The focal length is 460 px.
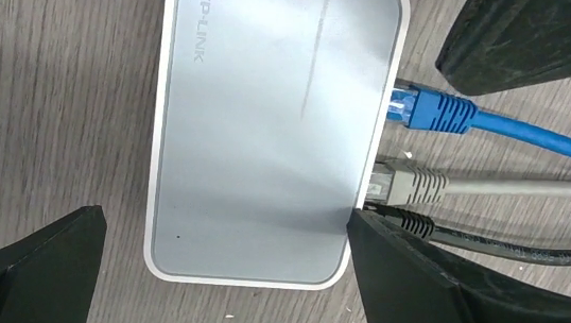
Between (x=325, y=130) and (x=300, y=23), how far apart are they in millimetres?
32

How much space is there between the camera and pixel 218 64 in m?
0.127

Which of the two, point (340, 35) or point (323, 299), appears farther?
point (323, 299)

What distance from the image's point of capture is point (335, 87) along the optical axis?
138 mm

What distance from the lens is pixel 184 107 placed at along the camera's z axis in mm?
130

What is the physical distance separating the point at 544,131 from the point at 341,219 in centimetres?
8.0

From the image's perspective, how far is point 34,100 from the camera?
0.464 feet

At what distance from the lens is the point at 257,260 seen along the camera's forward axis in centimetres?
15.5

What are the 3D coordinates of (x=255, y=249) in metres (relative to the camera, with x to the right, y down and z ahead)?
(-0.010, 0.029, 0.153)

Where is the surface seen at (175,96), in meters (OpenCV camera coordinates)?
(-0.031, -0.019, 0.128)

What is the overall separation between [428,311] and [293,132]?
6.5 cm

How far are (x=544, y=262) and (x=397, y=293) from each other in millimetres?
117

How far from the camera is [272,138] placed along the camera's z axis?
0.455 ft

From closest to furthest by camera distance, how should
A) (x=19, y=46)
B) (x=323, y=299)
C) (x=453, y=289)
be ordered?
(x=453, y=289) → (x=19, y=46) → (x=323, y=299)

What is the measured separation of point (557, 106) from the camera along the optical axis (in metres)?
0.182

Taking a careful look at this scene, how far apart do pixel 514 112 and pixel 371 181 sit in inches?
2.47

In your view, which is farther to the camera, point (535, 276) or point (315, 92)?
point (535, 276)

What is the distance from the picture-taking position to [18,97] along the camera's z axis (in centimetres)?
14.0

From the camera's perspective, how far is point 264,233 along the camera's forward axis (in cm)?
15.1

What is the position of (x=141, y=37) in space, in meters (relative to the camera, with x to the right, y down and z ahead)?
(-0.046, -0.040, 0.142)

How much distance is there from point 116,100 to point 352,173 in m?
0.081

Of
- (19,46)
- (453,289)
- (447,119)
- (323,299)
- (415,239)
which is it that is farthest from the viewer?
(323,299)

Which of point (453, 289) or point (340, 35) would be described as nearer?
point (453, 289)
